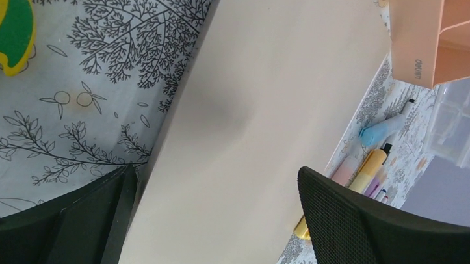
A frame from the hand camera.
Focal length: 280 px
> Left/right offset of the peach file rack near (441,3) with respect to the end effector? Give it in centimetres.
Maybe 18.4 cm right.
> How far is the peach file rack near (441,3) beyond where the jaws currently end, along the gripper axis? Give it in centimetres.
Approx. 14.6 cm.
